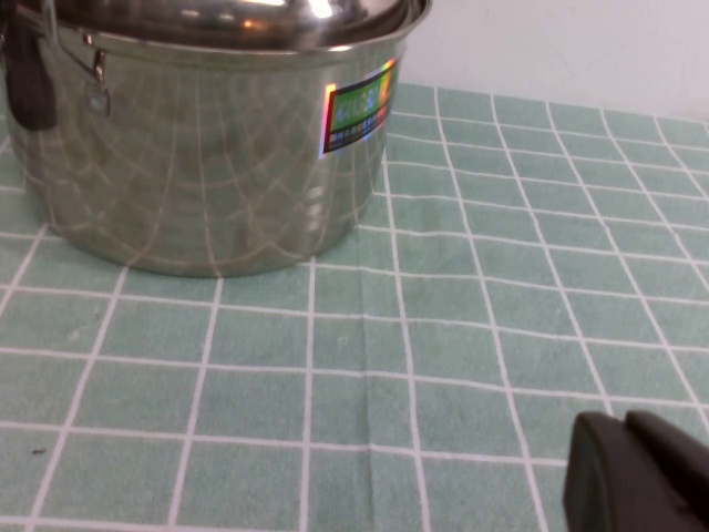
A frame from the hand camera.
The z-distance from the camera to the pot at (209, 154) is thirty-one centimetres.
Between the pot at (209, 154) and the surface at (555, 309), the distance is twenty-two centimetres.
From the camera's viewpoint, the farther of the surface at (555, 309) and the surface at (373, 364) is the surface at (555, 309).
Measured in 3D, the distance from the surface at (542, 188) to the surface at (412, 203) is eleven centimetres.
Seen from the camera, the surface at (343, 313) lies at a depth of thirty-six centimetres.
The z-distance from the camera to the surface at (542, 188) is forty-nine centimetres.
The picture puts the surface at (407, 366) at a depth of thirty-four centimetres.
